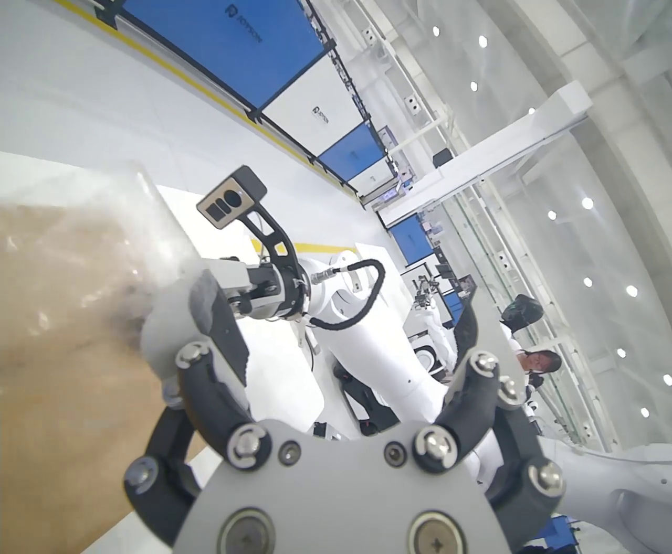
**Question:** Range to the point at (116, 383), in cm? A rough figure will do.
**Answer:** About 18 cm.

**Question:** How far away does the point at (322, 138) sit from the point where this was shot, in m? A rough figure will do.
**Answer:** About 3.46 m.

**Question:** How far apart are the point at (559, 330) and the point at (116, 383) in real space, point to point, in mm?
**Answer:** About 7128 mm.

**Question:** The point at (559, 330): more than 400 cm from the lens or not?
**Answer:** Yes.

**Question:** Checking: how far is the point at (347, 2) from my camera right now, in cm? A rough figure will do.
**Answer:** About 434 cm.

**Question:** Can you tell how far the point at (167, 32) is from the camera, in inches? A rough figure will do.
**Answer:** About 64 in.

